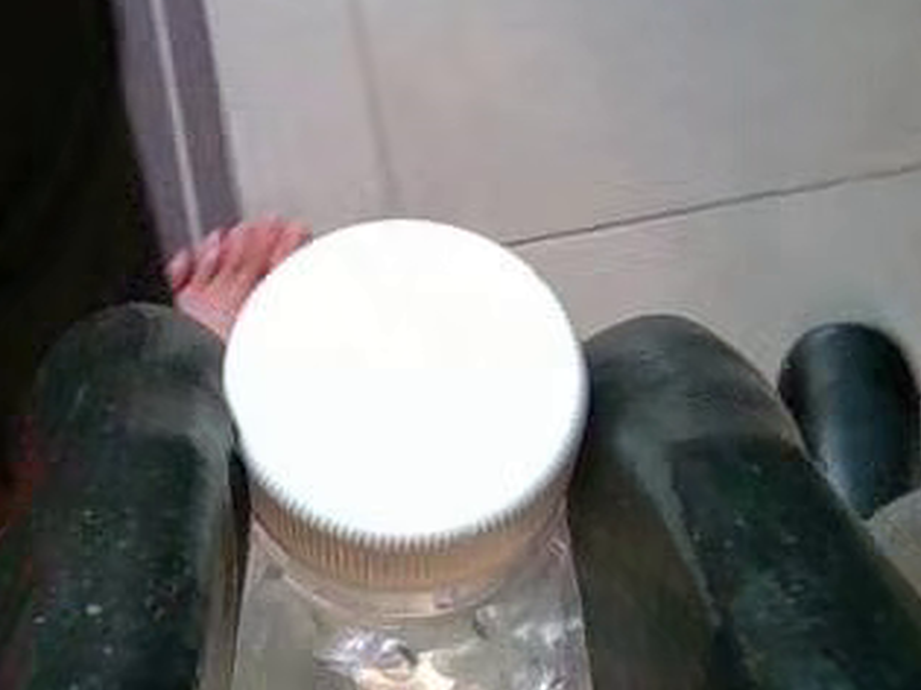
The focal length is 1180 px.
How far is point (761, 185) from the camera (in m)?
0.619
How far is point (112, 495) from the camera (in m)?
0.069
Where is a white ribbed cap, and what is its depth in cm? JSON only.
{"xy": [407, 366], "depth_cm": 8.9}
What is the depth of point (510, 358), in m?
0.089
